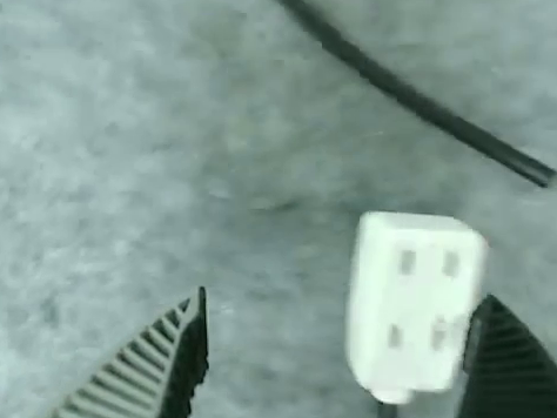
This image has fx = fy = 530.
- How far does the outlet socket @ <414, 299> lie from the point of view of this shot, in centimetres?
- 14 centimetres
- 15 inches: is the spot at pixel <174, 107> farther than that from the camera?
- no
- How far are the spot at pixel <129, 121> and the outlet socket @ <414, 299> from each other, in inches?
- 4 inches
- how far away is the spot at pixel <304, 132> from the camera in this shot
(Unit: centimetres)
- 16 centimetres
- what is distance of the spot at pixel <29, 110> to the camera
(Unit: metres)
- 0.15 metres
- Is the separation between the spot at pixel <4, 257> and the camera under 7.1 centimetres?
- no
